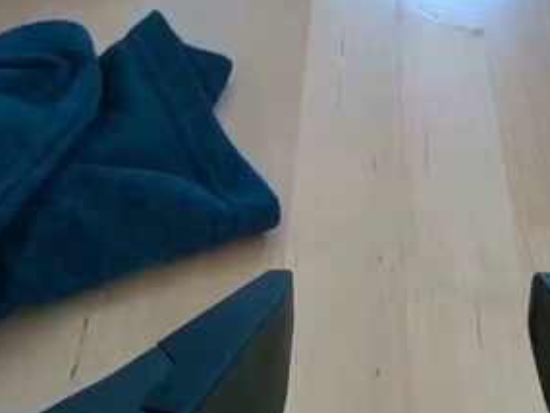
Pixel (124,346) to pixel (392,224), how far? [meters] 0.11
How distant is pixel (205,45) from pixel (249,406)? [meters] 0.26
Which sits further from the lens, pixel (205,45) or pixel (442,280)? pixel (205,45)
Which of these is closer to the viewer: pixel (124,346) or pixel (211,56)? pixel (124,346)
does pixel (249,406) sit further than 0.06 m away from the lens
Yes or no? Yes.
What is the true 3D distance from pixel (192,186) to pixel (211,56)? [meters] 0.08
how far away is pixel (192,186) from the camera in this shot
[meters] 0.24
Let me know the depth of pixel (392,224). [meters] 0.25
